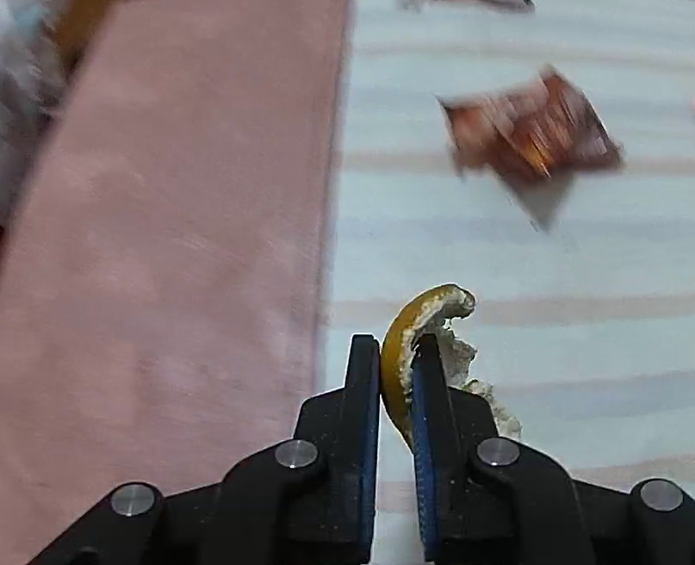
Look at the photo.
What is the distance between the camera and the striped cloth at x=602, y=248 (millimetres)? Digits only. 233
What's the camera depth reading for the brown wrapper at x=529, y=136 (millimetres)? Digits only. 226
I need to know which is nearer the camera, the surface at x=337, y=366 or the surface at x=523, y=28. surface at x=337, y=366
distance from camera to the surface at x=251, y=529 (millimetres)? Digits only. 59
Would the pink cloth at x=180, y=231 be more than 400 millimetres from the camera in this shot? Nope.
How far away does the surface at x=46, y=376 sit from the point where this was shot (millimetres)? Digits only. 227
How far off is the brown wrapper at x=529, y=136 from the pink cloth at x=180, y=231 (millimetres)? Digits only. 175
